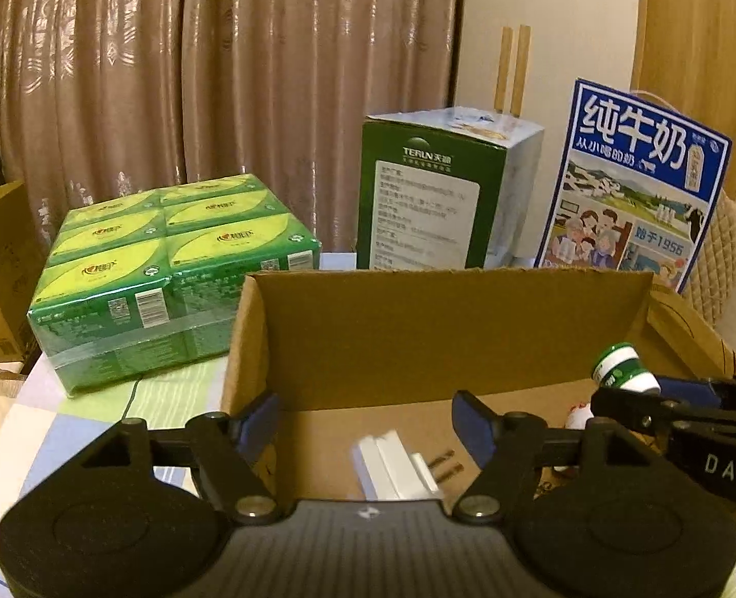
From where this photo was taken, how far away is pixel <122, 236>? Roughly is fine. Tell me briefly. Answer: Close to 32 centimeters.
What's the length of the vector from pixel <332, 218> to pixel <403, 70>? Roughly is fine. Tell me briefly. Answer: Close to 58 centimeters.
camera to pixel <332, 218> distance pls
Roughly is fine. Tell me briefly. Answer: 133 centimeters from the camera.
